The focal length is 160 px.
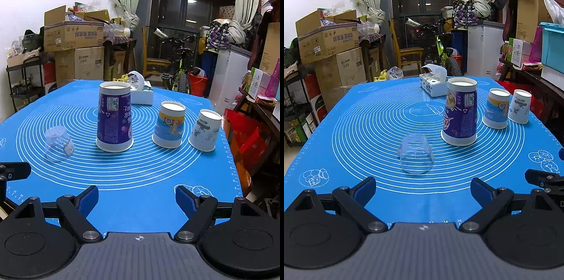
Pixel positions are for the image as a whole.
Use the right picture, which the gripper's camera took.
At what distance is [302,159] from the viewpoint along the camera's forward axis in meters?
0.31

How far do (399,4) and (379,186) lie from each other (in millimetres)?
3416

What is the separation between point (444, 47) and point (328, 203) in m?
1.34

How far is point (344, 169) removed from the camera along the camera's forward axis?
0.28m

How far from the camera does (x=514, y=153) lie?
29.3 centimetres

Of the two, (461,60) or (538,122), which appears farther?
(461,60)

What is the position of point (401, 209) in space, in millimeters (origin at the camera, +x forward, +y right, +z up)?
(217, -33, -101)

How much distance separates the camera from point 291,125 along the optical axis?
99.2 cm

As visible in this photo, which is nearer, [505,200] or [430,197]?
[505,200]

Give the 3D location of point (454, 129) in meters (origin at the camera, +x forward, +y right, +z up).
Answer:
(0.308, 0.059, 0.021)

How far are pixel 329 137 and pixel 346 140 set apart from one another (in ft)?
0.21

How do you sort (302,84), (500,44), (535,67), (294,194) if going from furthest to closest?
1. (500,44)
2. (302,84)
3. (535,67)
4. (294,194)

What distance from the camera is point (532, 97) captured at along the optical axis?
0.79 metres

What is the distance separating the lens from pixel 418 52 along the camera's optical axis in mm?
1954

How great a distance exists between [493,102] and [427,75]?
0.976 feet

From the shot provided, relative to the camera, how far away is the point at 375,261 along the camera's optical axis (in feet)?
0.13

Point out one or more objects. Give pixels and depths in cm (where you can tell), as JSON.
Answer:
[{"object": "tall purple paper cup", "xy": [459, 112], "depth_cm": 28.5}, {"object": "clear ribbed plastic cup", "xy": [416, 155]}]

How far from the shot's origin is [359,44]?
3.743 feet
